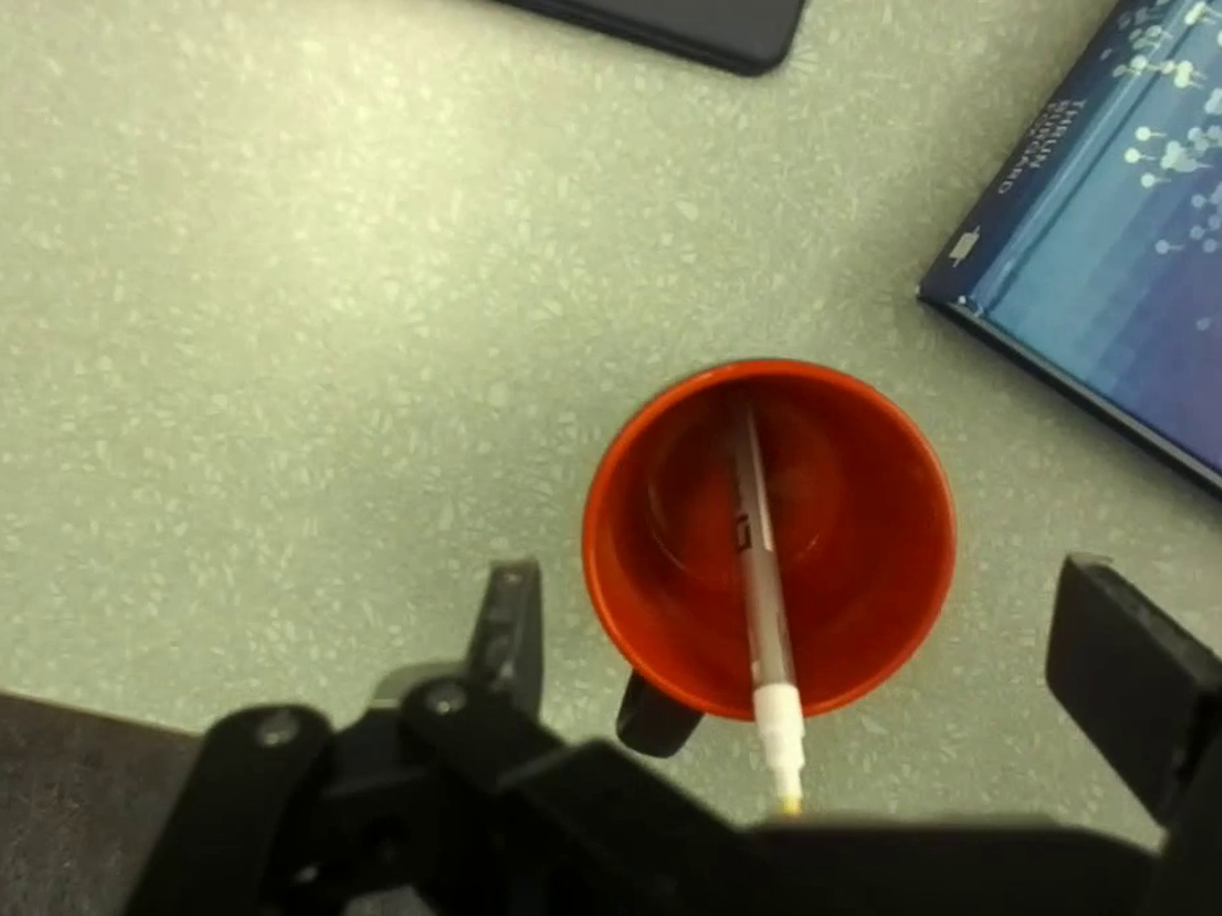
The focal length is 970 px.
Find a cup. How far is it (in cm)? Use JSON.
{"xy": [857, 483], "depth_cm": 28.5}
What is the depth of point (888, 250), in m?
0.300
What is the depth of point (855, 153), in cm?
29.6
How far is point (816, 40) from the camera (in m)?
0.291
